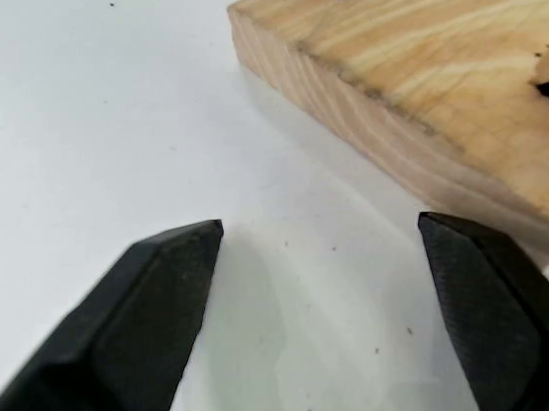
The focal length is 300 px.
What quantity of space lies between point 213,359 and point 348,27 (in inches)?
5.00

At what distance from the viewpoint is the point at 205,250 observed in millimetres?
85

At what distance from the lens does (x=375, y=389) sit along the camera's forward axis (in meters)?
0.077

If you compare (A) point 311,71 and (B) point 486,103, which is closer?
(B) point 486,103

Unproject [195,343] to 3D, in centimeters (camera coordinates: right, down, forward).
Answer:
(-2.3, 4.1, 9.1)

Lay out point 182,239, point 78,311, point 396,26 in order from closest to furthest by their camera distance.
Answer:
point 78,311 < point 182,239 < point 396,26

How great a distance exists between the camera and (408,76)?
95 mm

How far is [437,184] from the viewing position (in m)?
0.090

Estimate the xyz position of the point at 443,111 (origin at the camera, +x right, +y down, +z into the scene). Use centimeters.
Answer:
(4.9, -2.7, 8.4)

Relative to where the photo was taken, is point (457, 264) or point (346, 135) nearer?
point (457, 264)

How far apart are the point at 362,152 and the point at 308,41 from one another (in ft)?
0.154

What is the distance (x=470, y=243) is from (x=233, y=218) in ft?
0.252

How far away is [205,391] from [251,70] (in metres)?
0.142

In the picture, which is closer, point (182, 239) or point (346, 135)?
point (182, 239)

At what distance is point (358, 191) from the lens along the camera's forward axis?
0.359 feet

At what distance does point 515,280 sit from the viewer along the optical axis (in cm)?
5.3

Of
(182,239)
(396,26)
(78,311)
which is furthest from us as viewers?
(396,26)

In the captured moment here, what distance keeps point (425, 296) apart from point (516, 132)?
5.3cm

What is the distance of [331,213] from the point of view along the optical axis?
0.107 meters

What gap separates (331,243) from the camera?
0.101m

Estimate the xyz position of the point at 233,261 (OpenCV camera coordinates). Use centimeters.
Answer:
(-1.4, 1.9, 10.3)

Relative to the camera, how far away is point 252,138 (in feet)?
0.432
